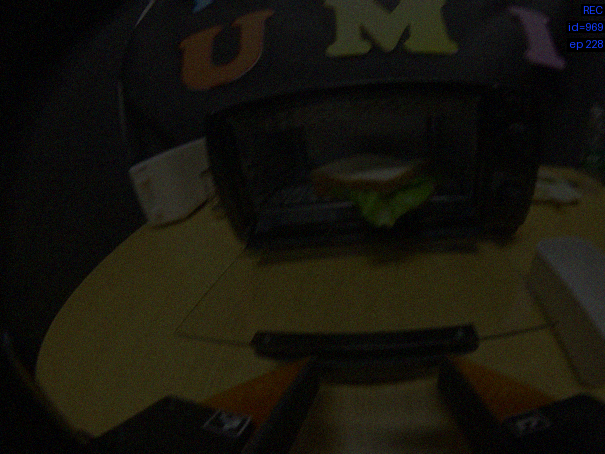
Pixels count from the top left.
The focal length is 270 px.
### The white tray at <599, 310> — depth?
About 93 millimetres.

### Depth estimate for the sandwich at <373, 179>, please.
Roughly 232 millimetres from the viewpoint.

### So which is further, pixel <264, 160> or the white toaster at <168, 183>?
The white toaster at <168, 183> is deeper.

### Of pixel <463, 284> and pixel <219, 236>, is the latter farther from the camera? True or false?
true

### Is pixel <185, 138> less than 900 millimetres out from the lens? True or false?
true

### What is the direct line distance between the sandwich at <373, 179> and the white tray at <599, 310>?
Close to 249 millimetres.

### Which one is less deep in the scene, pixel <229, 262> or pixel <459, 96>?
It looks like pixel <459, 96> is nearer.

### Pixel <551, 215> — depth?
Depth: 237 millimetres.

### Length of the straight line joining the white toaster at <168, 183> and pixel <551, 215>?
It's about 640 millimetres.

